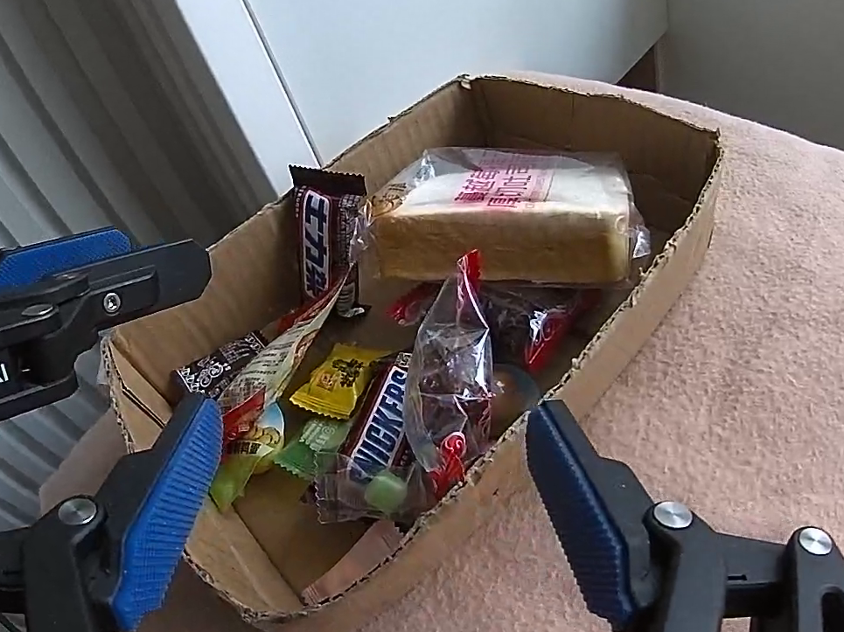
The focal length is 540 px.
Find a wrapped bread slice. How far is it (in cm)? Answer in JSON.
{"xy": [498, 230], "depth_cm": 20.5}
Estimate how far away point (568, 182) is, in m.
0.22
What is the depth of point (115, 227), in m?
0.38
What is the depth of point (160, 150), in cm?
37.9
